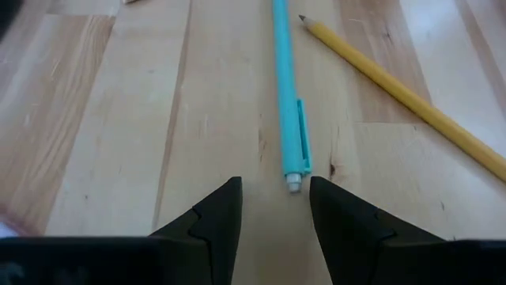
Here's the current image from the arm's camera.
Query: Working leftmost-first in the camera view, which should be grasped before the other, the teal pen at (296, 150) or the yellow pencil at (438, 119)?
Options: the yellow pencil | the teal pen
Result: the teal pen
Query: To have a horizontal scan of the image reach the teal pen at (296, 150) only after the yellow pencil at (438, 119), should it begin at the left or right edge?
Options: right | left
Result: right
